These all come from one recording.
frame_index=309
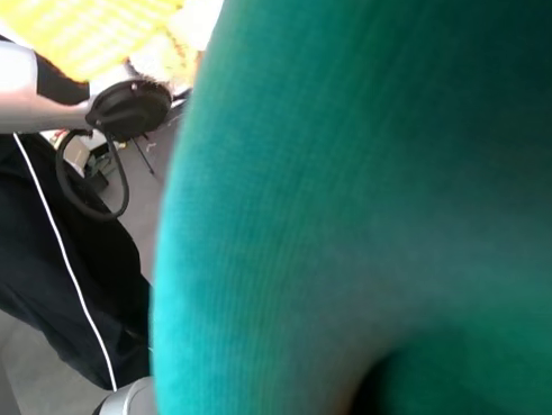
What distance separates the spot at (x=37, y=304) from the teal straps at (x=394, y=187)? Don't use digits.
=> eight hundred fifty-eight millimetres
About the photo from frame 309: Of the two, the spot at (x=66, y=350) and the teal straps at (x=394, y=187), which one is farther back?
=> the spot at (x=66, y=350)
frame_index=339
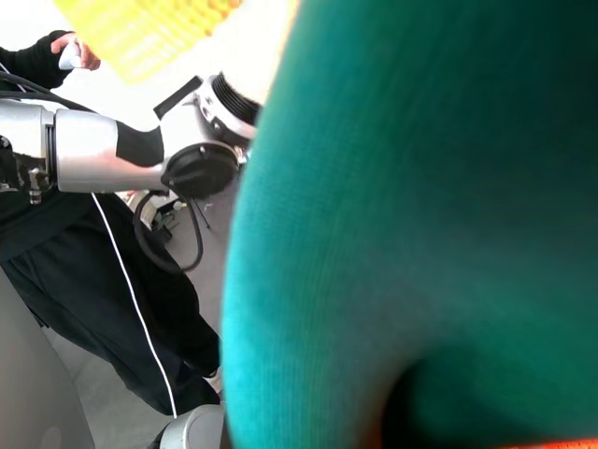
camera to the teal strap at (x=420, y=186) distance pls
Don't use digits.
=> fifty-one millimetres
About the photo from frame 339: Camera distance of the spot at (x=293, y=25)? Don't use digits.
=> forty-four millimetres
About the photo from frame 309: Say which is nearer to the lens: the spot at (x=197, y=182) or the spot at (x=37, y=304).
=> the spot at (x=197, y=182)
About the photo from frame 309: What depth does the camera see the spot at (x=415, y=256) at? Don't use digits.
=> fifty-eight millimetres
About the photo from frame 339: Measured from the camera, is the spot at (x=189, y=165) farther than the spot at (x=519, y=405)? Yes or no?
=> yes
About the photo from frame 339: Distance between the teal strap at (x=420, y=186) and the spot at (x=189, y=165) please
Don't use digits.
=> three hundred millimetres
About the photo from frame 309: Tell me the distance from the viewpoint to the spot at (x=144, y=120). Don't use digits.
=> three hundred sixty millimetres
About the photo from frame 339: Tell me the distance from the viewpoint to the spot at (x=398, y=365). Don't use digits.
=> sixty-five millimetres
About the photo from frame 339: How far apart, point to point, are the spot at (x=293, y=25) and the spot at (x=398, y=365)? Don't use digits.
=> fifty-six millimetres
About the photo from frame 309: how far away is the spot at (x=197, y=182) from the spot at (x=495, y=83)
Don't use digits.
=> thirty-five millimetres
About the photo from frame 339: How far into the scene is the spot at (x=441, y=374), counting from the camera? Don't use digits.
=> sixty-four millimetres
